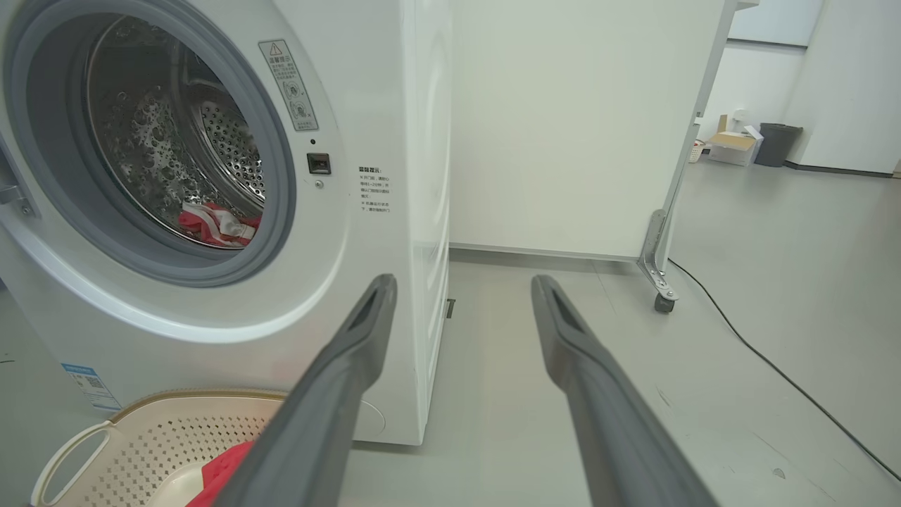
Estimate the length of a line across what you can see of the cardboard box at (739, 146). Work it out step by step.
True span ≈ 31.9 cm
Edges: (714, 135), (756, 153)
Span in pixels = √((756 − 714)² + (153 − 135)²) = 46 px
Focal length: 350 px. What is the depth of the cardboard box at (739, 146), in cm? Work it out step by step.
Depth = focal length × true span / span in pixels = 350 × 31.9 / 46 = 242.7 cm
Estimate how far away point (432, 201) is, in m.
0.475
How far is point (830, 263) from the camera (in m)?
1.125
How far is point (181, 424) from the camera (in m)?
0.461
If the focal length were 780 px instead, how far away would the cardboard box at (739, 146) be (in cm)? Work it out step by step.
Depth = focal length × true span / span in pixels = 780 × 31.9 / 46 = 540.9 cm
